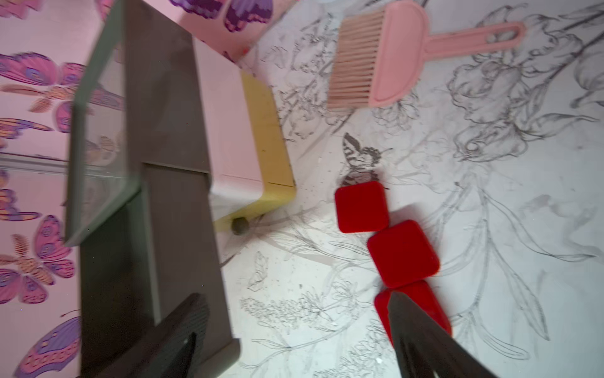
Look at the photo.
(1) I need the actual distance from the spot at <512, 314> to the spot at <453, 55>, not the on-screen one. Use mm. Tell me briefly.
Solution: 239 millimetres or so.
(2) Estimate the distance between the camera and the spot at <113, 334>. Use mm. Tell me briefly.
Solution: Estimated at 239 millimetres.
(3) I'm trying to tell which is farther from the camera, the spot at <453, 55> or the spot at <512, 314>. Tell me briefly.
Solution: The spot at <453, 55> is deeper.
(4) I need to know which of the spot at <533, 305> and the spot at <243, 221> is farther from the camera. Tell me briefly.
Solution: That's the spot at <243, 221>.
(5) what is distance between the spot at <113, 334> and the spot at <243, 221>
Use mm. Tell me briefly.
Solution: About 187 millimetres, straight-line.
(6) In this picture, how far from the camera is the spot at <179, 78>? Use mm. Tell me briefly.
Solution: 218 millimetres from the camera.
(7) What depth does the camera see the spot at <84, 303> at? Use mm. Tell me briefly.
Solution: The spot at <84, 303> sits about 244 millimetres away.
